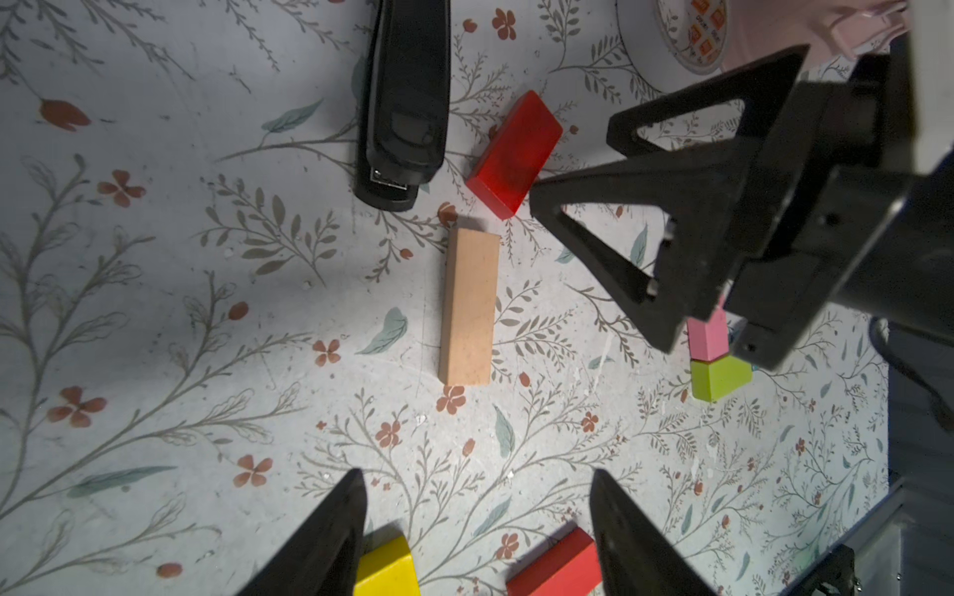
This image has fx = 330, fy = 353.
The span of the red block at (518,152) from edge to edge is 3 cm.
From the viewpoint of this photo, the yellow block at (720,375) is 27 cm away.
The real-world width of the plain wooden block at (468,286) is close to 3 cm.
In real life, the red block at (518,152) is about 6 cm long.
